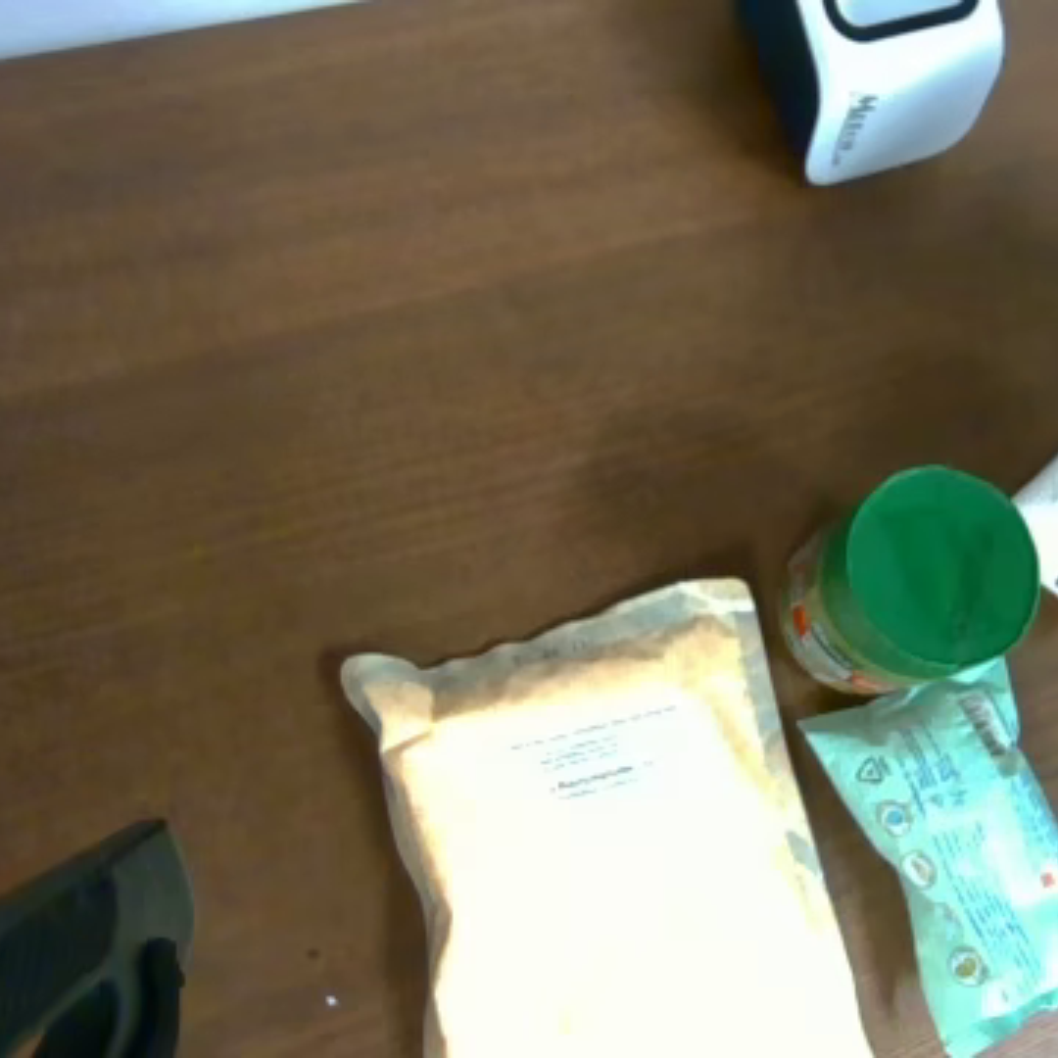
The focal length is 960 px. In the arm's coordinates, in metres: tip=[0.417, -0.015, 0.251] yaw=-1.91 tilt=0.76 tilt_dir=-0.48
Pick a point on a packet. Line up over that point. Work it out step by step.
Packet: at (595, 797)
Spot straight below the gripper: (567, 833)
Error right in the image ≈ 0.009 m
Error up in the image ≈ 0.012 m
Image right, in the arm's axes = (cos(yaw), sin(yaw)) = (cos(-1.91), sin(-1.91)) = (-0.333, -0.943)
Image up, in the arm's axes = (-sin(yaw), cos(yaw)) = (0.943, -0.333)
Move = error right × image right + error up × image up = 0.009 × (-0.333, -0.943) + 0.012 × (0.943, -0.333) = (0.008, -0.012) m
Target = tip + move = (0.417, -0.015) + (0.008, -0.012) = (0.425, -0.027) m
Length of the move = √(0.008² + (-0.012)²) = 0.014 m
Lined up before the move (within 0.02 m)? 0.014 < 0.02, so yes
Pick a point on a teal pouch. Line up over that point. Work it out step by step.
Teal pouch: at (1021, 941)
Spot straight below the gripper: (567, 833)
Error right in the image ≈ 0.153 m
Error up in the image ≈ -0.035 m
Image right, in the arm's axes = (cos(yaw), sin(yaw)) = (cos(-1.91), sin(-1.91)) = (-0.333, -0.943)
Image up, in the arm's axes = (-sin(yaw), cos(yaw)) = (0.943, -0.333)
Move = error right × image right + error up × image up = 0.153 × (-0.333, -0.943) + (-0.035) × (0.943, -0.333) = (-0.084, -0.133) m
Target = tip + move = (0.417, -0.015) + (-0.084, -0.133) = (0.333, -0.148) m
Length of the move = √((-0.084)² + (-0.133)²) = 0.157 m
Lined up before the move (within 0.02 m)? 0.157 ≥ 0.02, so no
